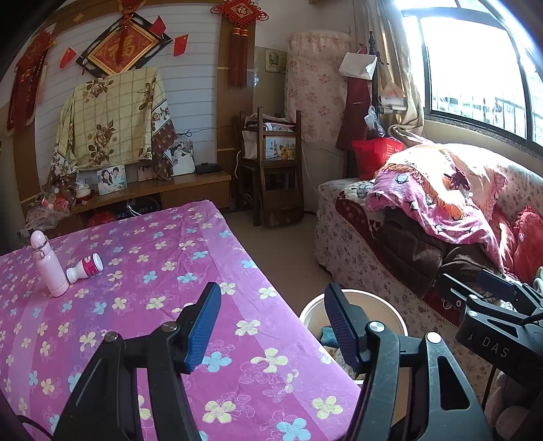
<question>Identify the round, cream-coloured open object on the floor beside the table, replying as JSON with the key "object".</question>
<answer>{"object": "bin"}</answer>
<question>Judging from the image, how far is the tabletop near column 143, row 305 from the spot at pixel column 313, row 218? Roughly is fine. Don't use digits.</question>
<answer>sixty-three inches</answer>
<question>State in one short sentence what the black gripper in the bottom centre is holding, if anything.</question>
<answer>The gripper in the bottom centre is open and isn't holding anything.</answer>
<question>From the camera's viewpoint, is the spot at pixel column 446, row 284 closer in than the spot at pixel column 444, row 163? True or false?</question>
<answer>true</answer>
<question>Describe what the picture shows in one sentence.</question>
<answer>A lived-in room has a long table with a floral cover, a sofa piled with fabric and clothes by a window, a wooden chair and a wooden bench at the back, and black gripper parts in the foreground.</answer>
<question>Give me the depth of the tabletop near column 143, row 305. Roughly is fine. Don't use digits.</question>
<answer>thirteen inches</answer>
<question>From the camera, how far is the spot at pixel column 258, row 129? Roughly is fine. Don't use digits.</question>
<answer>fifty-two inches</answer>
